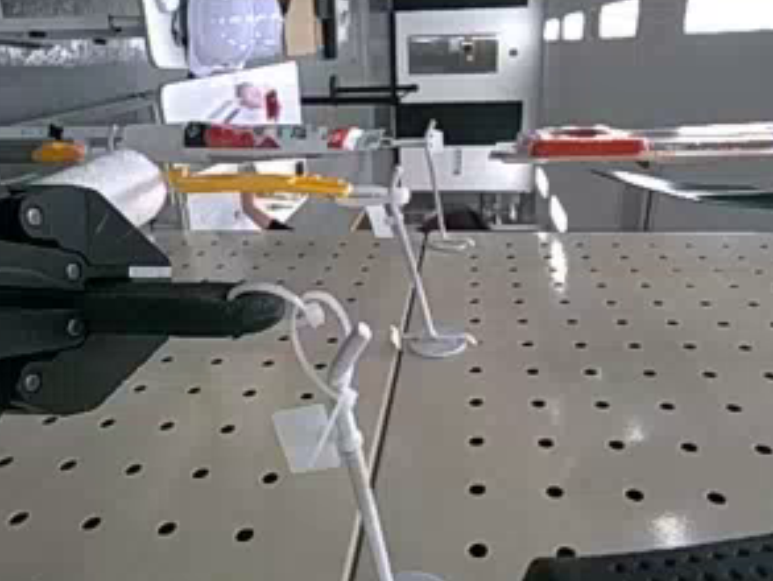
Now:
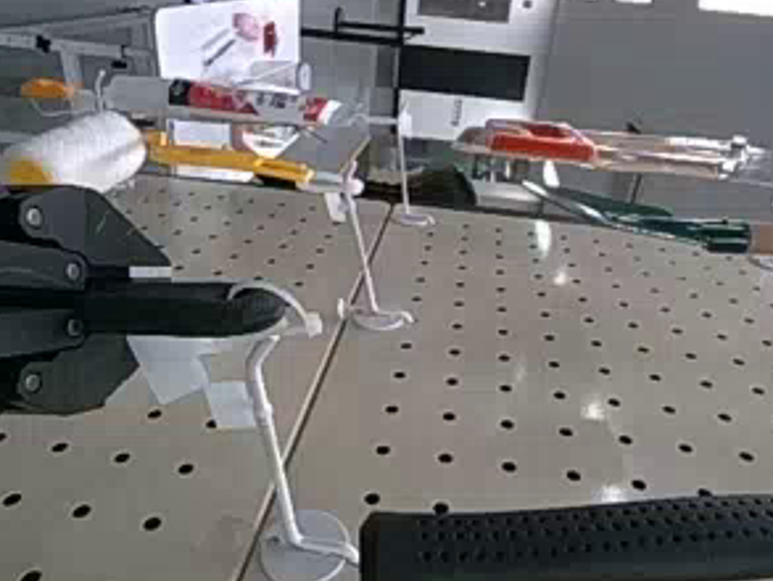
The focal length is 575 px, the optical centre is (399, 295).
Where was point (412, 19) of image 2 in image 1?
[405, 79]
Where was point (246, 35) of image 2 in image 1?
[249, 104]
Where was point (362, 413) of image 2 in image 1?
[443, 449]
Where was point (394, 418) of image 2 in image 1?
[481, 451]
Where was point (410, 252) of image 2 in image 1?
[456, 275]
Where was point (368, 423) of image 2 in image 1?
[452, 460]
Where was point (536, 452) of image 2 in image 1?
[662, 475]
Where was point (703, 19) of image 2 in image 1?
[692, 42]
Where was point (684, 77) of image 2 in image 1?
[682, 99]
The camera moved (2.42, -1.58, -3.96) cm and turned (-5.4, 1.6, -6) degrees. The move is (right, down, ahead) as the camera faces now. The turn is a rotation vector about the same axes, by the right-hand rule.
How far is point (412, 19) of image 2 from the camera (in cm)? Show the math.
Match in image 1: (405, 79)
Lens distortion: small
With the camera's turn undone = (405, 79) rotated by (5.4, -1.6, 6) degrees = (415, 16)
Disparity in x = 415 - 412 = 3 px, too small to triangulate
Depth ~ 434.4 cm
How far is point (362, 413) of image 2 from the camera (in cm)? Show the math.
Match in image 1: (443, 449)
Lens distortion: small
With the camera's turn undone = (443, 449) rotated by (5.4, -1.6, 6) degrees = (413, 395)
Disparity in x = 413 - 362 = 51 px
Pixels from centre = 413 - 399 = 14 px
Depth = (focal length * move right - pixels from centre * move ahead) / disparity = (575 * 2.42 - 14 * (-3.96)) / 51 = (1391.5 - (-55.44)) / 51 = 1446.94 / 51 = 28.4 cm
